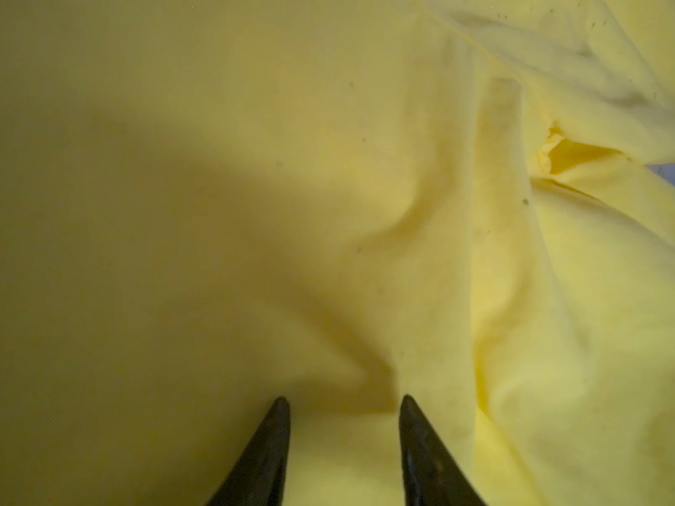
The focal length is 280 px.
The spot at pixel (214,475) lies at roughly 83 millimetres from the camera.
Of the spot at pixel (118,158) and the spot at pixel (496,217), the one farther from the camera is the spot at pixel (496,217).
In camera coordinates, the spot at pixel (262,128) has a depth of 91 millimetres.
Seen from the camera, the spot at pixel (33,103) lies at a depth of 70 millimetres.
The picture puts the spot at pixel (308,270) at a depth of 93 millimetres.
